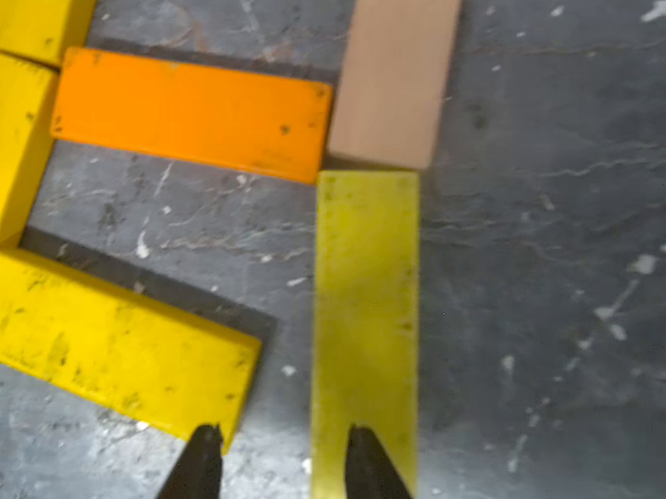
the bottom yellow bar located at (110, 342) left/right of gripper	left
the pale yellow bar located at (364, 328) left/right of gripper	right
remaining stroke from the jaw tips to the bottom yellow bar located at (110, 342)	4 cm
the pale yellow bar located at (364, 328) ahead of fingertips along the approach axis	4 cm
